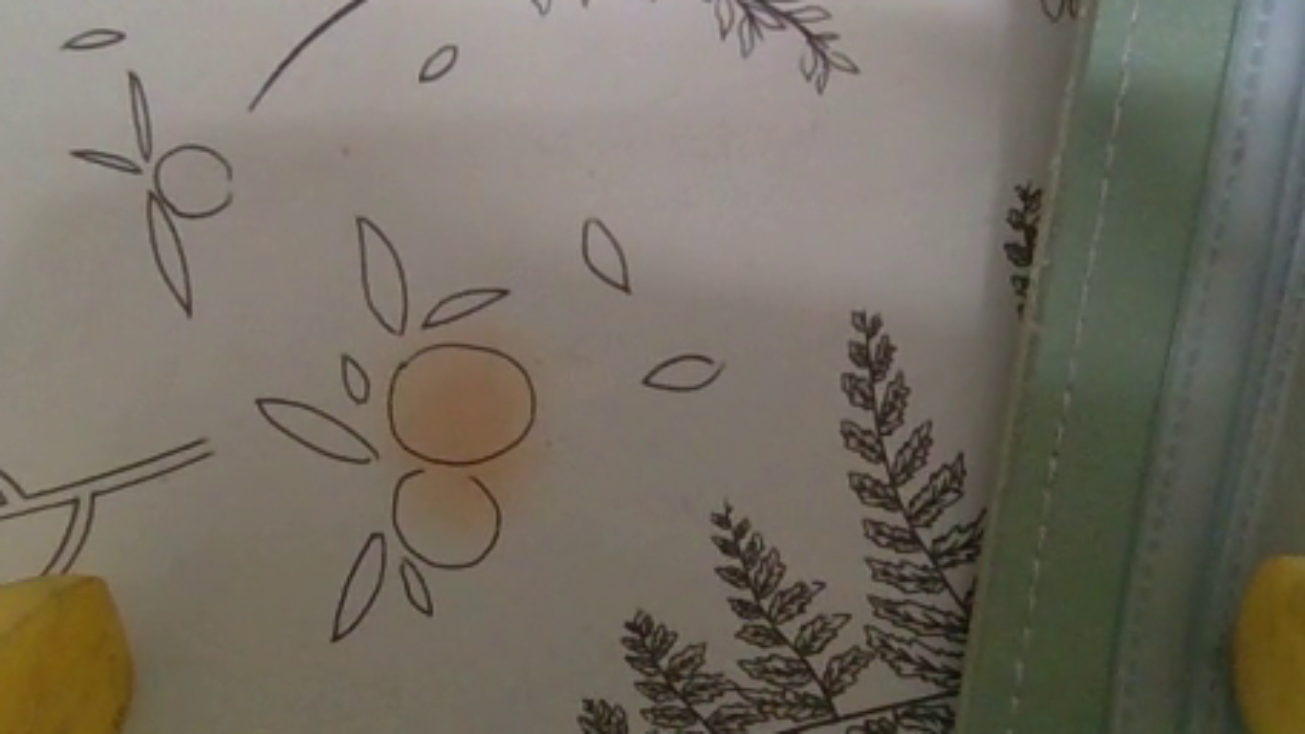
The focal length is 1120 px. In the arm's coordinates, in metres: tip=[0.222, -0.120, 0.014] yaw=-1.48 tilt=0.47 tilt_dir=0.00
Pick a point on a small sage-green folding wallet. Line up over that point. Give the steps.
Small sage-green folding wallet: pixel (1292, 336)
Going straight down, the gripper lands at: (673, 602)
Error right in the image ≈ 0.052 m
Error up in the image ≈ 0.023 m
Image right, in the arm's axes = (cos(yaw), sin(yaw)) = (cos(-1.48), sin(-1.48)) = (0.091, -0.996)
Image up, in the arm's axes = (-sin(yaw), cos(yaw)) = (0.996, 0.091)
Move = error right × image right + error up × image up = 0.052 × (0.091, -0.996) + 0.023 × (0.996, 0.091) = (0.028, -0.050) m
Target = tip + move = (0.222, -0.120) + (0.028, -0.050) = (0.250, -0.170) m
Distance to move = √(0.028² + (-0.050)²) = 0.057 m
Lined up before moving (within 0.02 m)? 0.057 ≥ 0.02, so no
